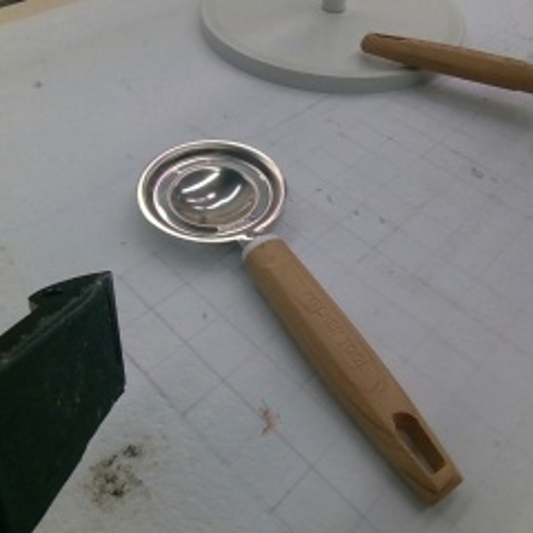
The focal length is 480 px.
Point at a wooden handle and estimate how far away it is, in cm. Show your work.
Position in the image: (345, 360)
Opposite edges: (253, 243), (446, 492)
Size in pixels = √((446 − 253)² + (492 − 243)²) = 315 px
Real size ≈ 12.1 cm
Distance from the camera = focal length × real size ÷ size in pixels = 480 × 12.1 ÷ 315 = 18.4 cm
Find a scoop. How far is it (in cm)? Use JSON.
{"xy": [212, 185], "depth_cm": 24.3}
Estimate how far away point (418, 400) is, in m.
0.191
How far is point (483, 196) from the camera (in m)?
0.269
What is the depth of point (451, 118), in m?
0.314
